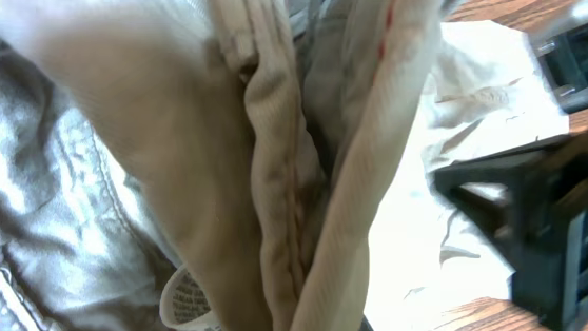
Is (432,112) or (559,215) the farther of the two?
(432,112)

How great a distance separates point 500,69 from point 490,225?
17.6 cm

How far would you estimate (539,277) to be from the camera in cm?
14.2

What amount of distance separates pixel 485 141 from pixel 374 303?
189 mm

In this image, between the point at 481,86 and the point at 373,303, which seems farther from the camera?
the point at 373,303

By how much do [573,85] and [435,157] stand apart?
181mm

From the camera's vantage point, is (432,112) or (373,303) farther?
(373,303)

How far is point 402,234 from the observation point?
1.040 ft

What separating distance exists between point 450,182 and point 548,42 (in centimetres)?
9.9

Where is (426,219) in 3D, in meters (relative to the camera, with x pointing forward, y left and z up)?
(0.315, -0.125, -0.051)

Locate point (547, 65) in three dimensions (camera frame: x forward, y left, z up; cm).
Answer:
(13.5, -10.3, 4.1)

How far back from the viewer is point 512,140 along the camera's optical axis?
31.3 centimetres

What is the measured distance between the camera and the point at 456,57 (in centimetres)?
29.9

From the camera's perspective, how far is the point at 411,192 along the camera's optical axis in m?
0.311

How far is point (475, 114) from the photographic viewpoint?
306mm

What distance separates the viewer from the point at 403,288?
331mm

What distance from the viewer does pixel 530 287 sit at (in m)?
0.147

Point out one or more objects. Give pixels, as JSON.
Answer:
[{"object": "small white label", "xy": [188, 299]}]
